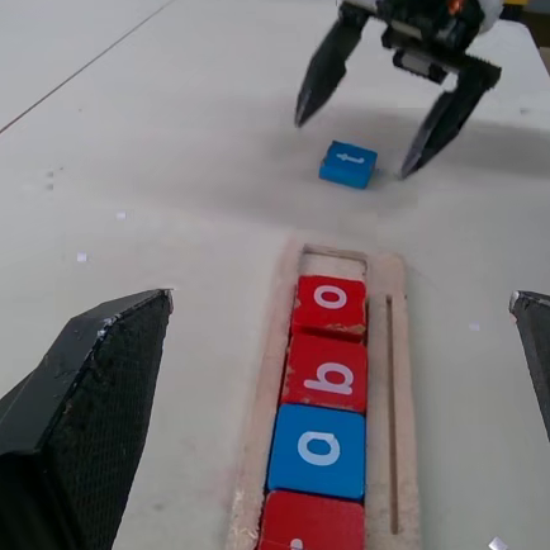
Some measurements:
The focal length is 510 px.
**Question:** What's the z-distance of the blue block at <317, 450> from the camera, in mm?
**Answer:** The blue block at <317, 450> lies at roughly 169mm from the camera.

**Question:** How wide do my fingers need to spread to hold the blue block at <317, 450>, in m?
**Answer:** Measured across, the blue block at <317, 450> comes to 0.031m.

